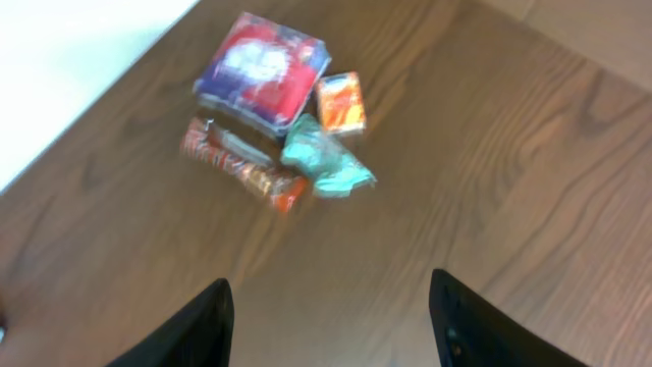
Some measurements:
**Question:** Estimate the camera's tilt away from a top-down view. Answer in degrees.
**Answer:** 16°

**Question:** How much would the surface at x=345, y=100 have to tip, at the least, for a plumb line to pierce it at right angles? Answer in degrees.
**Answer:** 7°

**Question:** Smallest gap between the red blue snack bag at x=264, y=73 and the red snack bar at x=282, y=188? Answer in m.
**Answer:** 0.024 meters

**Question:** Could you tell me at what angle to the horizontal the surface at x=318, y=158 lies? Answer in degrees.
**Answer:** 10°

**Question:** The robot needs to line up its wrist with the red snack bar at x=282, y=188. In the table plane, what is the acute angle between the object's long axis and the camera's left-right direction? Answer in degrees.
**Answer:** 29°

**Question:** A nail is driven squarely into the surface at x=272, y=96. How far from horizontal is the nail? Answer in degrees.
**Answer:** 83°

